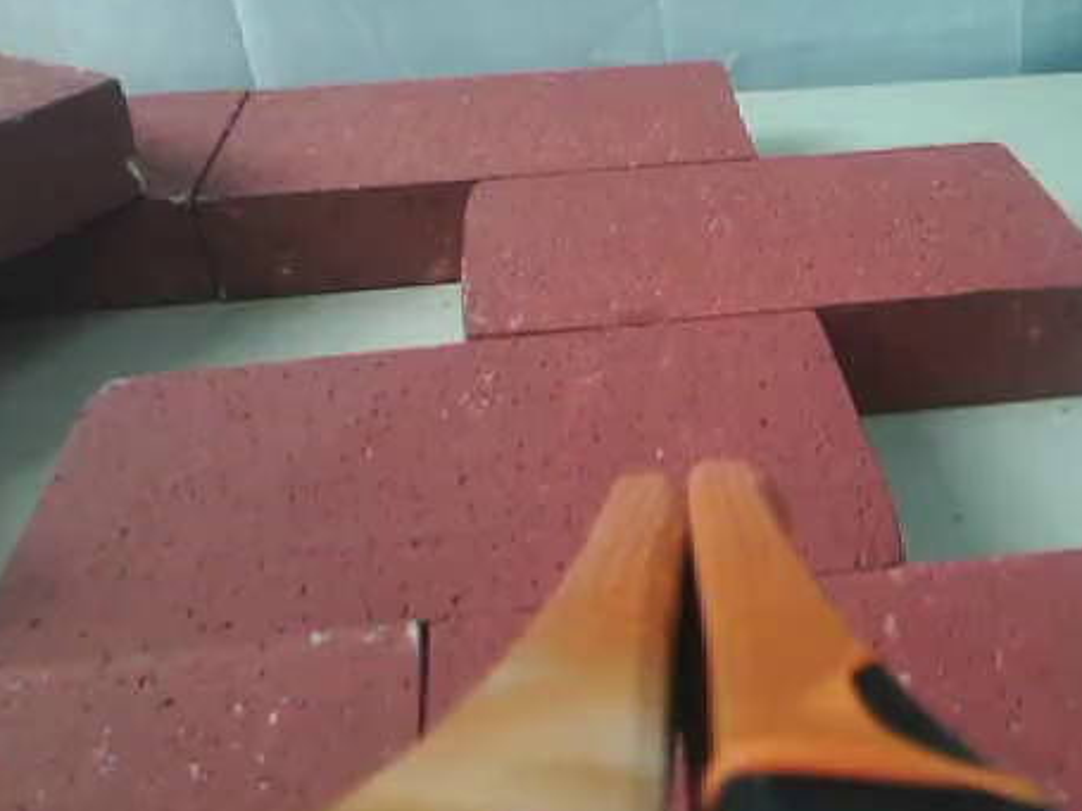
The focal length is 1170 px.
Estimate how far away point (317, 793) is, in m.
0.25
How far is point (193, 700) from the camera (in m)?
0.27
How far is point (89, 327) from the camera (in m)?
0.49
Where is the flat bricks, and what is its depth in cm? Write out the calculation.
Pixel: (467, 450)
Edges: (30, 525), (868, 444)
Size in pixels = sqrt((868 - 30)**2 + (525 - 444)**2) = 842 px
Actual size ~ 23.4 cm
Distance from the camera = focal length * actual size / size in pixels = 1170 * 23.4 / 842 = 32.5 cm
